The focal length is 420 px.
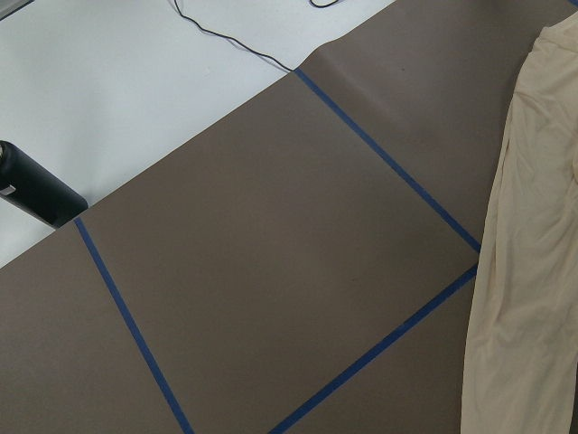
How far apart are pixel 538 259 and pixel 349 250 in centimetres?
22.1

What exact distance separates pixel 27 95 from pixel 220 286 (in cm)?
66.6

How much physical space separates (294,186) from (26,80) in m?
0.697

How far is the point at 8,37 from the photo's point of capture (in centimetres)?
95.7

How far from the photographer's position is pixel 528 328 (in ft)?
1.533

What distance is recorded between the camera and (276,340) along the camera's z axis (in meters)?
0.505

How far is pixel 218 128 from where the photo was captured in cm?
64.1

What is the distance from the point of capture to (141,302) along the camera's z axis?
548mm

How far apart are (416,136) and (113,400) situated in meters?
0.519

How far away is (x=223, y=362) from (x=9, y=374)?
0.283m

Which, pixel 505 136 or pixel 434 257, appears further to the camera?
pixel 505 136

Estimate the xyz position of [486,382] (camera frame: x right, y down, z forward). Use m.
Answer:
(0.212, 0.176, 0.452)

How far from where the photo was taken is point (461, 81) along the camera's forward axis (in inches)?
24.10

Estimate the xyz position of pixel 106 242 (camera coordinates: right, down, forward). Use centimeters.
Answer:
(-25.8, 3.3, 59.2)

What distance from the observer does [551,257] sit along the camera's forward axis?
0.495 metres

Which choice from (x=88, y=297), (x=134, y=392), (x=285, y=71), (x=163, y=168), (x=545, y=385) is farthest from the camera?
(x=285, y=71)

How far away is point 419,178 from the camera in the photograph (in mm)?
561

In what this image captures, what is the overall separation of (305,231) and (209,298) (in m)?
0.151

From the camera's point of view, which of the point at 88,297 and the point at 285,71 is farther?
the point at 285,71

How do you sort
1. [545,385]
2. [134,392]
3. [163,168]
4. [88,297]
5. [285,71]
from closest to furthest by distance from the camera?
[545,385] < [134,392] < [88,297] < [163,168] < [285,71]

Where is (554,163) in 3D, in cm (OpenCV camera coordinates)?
(34.2, -7.3, 54.1)

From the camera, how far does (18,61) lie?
3.024 ft

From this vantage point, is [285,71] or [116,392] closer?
[116,392]
